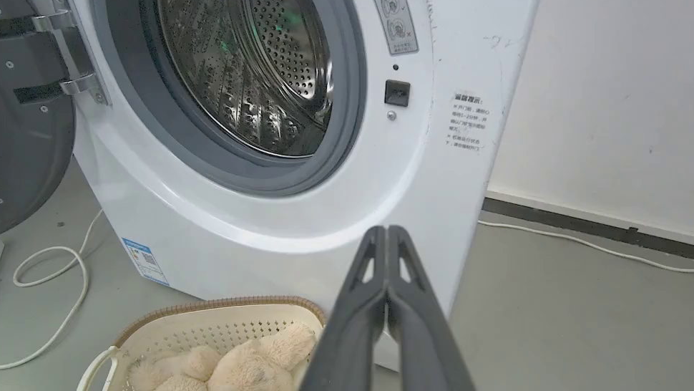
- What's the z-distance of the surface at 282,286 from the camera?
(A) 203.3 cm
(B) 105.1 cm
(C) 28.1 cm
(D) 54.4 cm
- (D) 54.4 cm
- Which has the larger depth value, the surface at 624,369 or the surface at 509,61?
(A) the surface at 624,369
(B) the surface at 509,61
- (A) the surface at 624,369
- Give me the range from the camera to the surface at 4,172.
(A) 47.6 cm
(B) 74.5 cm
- (A) 47.6 cm
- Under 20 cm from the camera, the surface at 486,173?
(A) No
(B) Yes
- (A) No
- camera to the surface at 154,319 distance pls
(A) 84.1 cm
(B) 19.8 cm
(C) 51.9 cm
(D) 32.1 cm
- (C) 51.9 cm
